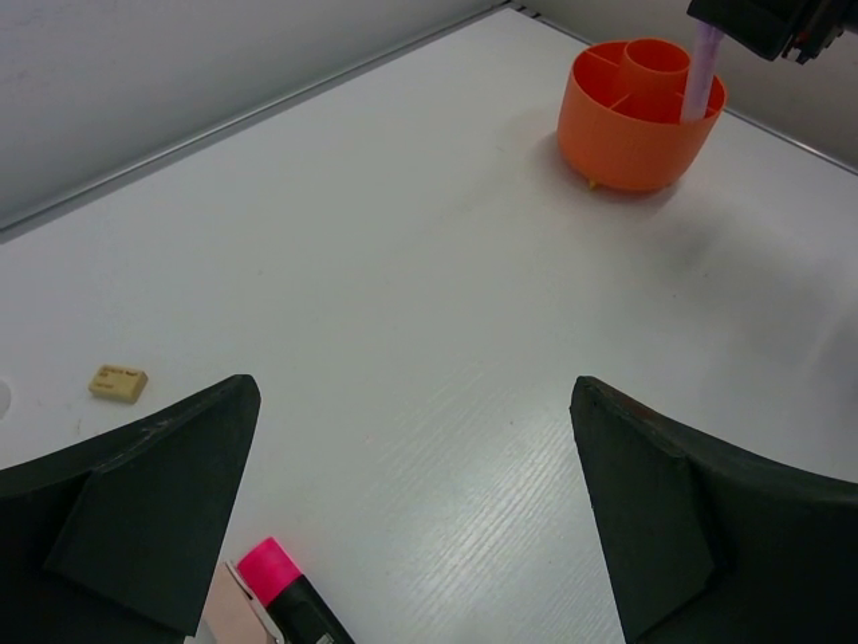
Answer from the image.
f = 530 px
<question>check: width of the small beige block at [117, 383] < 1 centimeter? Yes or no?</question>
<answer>No</answer>
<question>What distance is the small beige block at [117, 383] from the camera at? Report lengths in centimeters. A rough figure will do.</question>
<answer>38 centimeters</answer>
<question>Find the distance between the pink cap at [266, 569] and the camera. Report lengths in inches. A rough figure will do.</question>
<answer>12 inches</answer>
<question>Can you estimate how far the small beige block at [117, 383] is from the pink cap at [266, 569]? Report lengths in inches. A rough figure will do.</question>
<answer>7 inches</answer>
